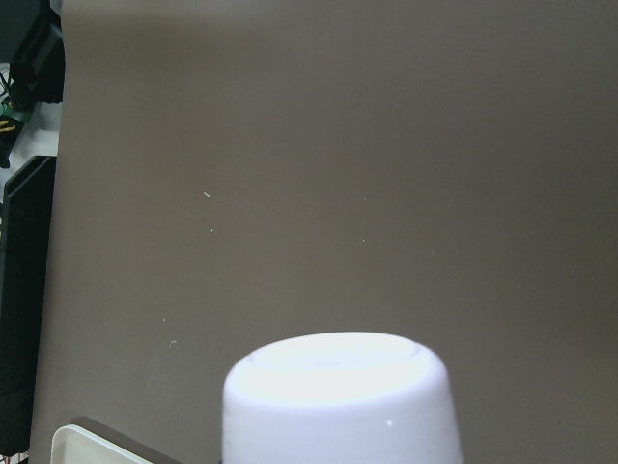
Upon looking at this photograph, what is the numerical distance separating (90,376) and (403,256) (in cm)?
40.2

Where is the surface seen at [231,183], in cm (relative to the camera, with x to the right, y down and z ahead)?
(-7.6, -5.0, 43.8)

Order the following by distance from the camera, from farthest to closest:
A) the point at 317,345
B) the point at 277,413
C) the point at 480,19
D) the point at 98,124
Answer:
the point at 98,124, the point at 480,19, the point at 317,345, the point at 277,413

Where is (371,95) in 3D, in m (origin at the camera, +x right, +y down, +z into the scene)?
(0.052, -0.118, 0.382)

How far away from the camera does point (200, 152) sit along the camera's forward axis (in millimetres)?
446

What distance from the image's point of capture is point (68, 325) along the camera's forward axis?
53.8cm

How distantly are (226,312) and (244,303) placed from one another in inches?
0.96

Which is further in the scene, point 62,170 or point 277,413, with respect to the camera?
point 62,170

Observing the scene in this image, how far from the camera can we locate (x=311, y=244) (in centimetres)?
41.7

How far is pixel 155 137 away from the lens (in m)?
0.46

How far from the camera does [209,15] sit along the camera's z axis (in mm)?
424

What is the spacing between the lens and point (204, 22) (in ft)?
1.40

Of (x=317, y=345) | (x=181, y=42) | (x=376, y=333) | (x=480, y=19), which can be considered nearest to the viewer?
(x=317, y=345)

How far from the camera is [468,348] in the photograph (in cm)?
37.8

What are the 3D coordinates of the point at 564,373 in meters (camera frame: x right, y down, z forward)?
(0.202, 0.110, 0.355)

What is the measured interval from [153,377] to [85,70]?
343 millimetres

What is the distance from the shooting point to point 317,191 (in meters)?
0.41

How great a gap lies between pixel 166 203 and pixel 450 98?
29.3 centimetres

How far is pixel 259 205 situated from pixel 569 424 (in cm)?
32.1

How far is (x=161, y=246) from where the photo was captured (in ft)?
1.56

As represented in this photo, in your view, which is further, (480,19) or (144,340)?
(144,340)

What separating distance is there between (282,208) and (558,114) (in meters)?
0.24

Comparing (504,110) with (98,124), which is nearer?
(504,110)
